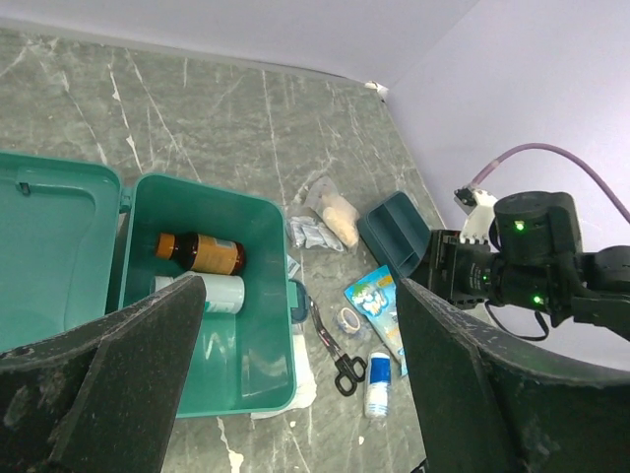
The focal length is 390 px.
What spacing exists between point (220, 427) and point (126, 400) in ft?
1.231

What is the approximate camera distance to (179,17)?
1.933 ft

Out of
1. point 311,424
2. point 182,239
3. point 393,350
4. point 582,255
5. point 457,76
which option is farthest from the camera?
point 457,76

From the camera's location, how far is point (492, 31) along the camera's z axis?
0.768 meters

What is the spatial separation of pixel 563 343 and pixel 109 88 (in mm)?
902

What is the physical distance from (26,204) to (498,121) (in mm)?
802

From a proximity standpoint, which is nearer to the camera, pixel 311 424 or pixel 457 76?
pixel 311 424

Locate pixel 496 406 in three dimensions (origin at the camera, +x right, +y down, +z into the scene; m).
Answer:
(0.032, 0.029, 0.067)

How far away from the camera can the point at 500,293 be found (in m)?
0.427

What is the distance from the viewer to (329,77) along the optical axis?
83.5cm

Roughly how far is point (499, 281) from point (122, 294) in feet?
1.237

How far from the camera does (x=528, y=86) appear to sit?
0.734m

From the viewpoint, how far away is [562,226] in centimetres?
36.3

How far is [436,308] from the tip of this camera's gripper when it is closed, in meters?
0.053

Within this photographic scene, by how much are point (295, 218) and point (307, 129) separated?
0.711ft

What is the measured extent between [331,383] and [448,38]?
0.762 meters

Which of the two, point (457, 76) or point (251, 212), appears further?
point (457, 76)

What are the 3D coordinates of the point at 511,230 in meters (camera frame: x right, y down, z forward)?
(0.199, -0.009, 0.386)

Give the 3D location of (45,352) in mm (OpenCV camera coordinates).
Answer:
(-53, 22, 75)

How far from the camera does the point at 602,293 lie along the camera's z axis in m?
0.348

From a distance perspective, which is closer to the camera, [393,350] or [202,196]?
[202,196]

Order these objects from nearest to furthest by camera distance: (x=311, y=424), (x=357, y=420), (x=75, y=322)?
(x=75, y=322) < (x=311, y=424) < (x=357, y=420)

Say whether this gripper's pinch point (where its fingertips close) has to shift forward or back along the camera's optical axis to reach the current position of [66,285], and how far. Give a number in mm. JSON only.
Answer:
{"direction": "forward", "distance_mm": 159}

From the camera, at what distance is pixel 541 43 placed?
0.706 metres

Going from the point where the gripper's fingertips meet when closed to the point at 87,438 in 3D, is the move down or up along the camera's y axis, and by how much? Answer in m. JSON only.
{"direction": "down", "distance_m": 0.019}

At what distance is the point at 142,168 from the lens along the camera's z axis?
1.625ft

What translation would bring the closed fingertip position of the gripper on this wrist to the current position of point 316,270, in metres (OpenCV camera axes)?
(0.003, 0.029, 0.437)
